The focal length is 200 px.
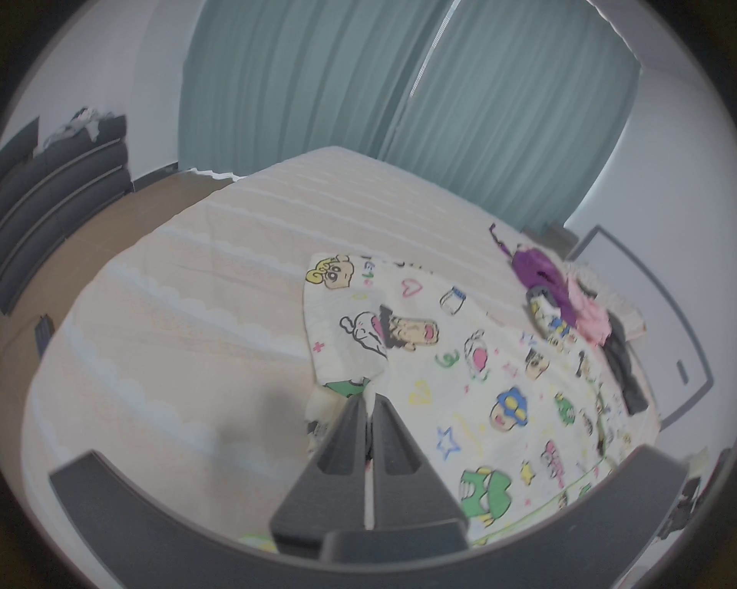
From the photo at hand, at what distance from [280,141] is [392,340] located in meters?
1.549

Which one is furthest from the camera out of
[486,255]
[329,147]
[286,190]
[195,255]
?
[329,147]

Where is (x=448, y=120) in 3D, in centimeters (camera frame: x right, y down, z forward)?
(50.1, -107.8, 93.0)

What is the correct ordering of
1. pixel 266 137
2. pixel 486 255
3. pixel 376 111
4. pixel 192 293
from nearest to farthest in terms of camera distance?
pixel 192 293 < pixel 486 255 < pixel 376 111 < pixel 266 137

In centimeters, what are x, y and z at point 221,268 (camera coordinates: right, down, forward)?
(-13.3, -2.3, 15.6)

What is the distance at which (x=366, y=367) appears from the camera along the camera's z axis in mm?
128

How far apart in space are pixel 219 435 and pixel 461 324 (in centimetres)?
21.7

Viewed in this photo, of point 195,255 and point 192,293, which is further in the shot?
point 195,255

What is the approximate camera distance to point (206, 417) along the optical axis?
0.268 feet

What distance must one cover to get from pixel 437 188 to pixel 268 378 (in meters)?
1.033

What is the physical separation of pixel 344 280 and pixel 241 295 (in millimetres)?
92

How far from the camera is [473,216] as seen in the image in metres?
0.696

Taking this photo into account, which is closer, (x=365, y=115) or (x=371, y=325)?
(x=371, y=325)

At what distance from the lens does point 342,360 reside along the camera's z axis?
132 millimetres

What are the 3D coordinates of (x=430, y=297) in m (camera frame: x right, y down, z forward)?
(0.063, 0.003, 0.195)

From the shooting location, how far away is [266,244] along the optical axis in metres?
0.198

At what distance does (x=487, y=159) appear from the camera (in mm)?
1070

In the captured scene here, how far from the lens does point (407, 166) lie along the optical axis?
116.9cm

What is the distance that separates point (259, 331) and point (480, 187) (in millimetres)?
1618

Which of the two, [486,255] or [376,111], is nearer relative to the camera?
[486,255]

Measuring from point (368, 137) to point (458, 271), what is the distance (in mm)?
1224

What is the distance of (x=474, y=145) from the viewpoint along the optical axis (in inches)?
40.25

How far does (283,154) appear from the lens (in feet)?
3.777
